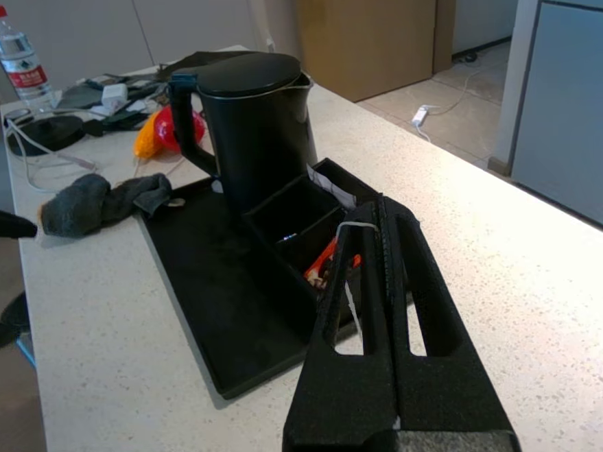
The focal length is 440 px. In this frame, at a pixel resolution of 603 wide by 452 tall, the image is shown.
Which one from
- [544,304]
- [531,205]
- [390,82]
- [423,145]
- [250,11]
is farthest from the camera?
[390,82]

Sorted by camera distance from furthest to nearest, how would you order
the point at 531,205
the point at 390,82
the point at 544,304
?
the point at 390,82 > the point at 531,205 > the point at 544,304

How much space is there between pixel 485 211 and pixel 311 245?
239 millimetres

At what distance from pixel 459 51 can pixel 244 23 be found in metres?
1.475

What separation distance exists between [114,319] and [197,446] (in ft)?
0.637

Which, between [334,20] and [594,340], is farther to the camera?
[334,20]

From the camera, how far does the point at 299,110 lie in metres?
0.500

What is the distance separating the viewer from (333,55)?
98.23 inches

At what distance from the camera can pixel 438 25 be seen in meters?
2.570

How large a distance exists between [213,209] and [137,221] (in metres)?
0.109

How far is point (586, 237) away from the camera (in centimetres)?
47.6

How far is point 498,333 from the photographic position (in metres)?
0.400

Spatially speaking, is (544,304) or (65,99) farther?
(65,99)

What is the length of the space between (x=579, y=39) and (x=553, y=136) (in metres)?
0.325

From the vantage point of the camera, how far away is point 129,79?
42.61 inches

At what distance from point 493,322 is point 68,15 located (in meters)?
2.041

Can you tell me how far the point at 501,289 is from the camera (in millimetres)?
440

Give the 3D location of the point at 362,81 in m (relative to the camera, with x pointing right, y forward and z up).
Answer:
(0.364, 2.615, 0.859)

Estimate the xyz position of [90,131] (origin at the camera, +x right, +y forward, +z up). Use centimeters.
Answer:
(-40.5, 88.8, 18.1)

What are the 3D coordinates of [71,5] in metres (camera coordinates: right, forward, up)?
(-0.909, 1.836, 0.872)

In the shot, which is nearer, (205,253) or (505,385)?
(505,385)

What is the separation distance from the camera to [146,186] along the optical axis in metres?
0.652

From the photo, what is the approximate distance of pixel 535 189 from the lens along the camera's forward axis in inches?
64.09
